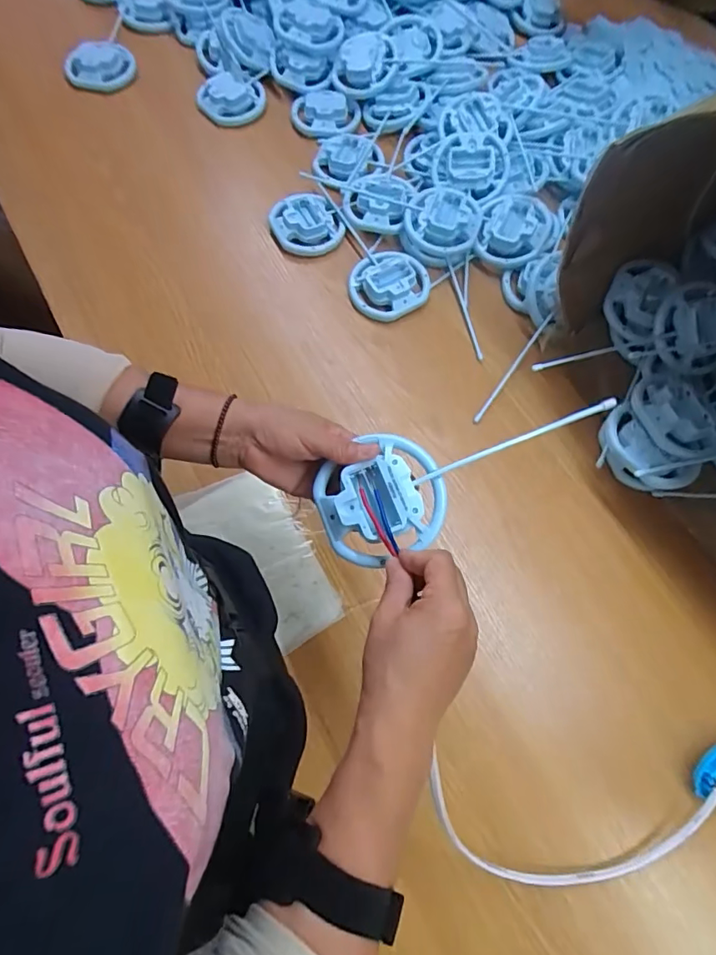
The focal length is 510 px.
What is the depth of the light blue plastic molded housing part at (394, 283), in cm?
66.5
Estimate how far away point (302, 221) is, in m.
0.697
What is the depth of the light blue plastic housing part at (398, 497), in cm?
40.1
